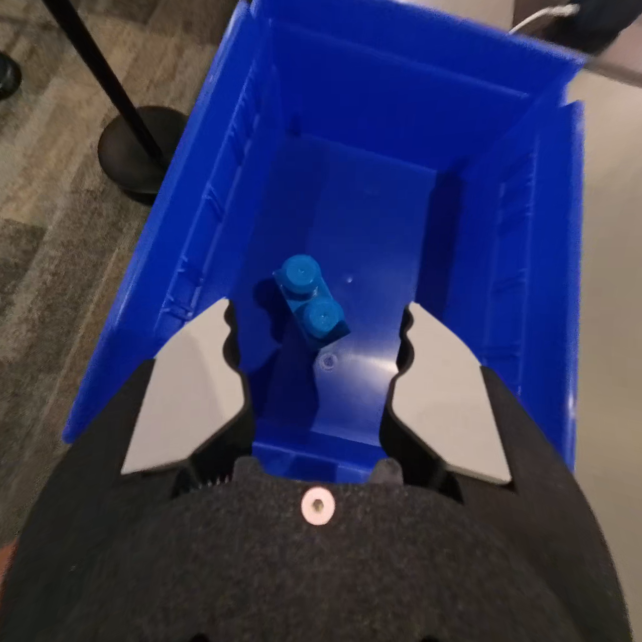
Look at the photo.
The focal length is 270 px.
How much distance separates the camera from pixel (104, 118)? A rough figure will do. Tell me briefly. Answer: Pixel (104, 118) lies at roughly 107 cm from the camera.
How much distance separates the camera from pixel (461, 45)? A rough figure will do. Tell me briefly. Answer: Pixel (461, 45) lies at roughly 18 cm from the camera.
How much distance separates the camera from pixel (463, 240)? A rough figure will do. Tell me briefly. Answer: Pixel (463, 240) lies at roughly 24 cm from the camera.
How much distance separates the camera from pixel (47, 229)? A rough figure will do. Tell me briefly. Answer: Pixel (47, 229) lies at roughly 98 cm from the camera.
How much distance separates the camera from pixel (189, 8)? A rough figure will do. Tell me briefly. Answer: Pixel (189, 8) lies at roughly 120 cm from the camera.
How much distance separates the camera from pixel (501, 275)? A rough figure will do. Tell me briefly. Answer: Pixel (501, 275) lies at roughly 19 cm from the camera.
